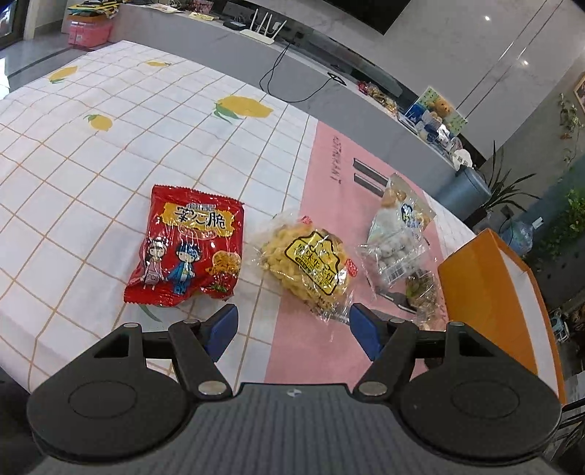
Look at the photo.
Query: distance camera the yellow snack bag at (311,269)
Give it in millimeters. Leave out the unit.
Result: 233
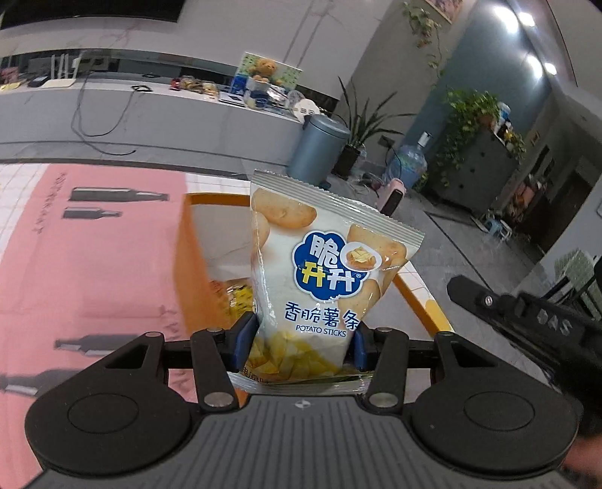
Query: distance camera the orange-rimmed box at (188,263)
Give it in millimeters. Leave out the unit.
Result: 240
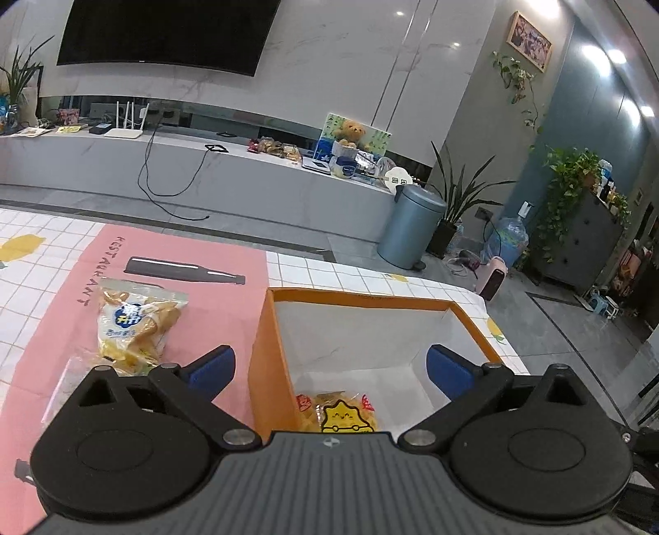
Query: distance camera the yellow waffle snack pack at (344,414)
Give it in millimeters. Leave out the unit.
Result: 242
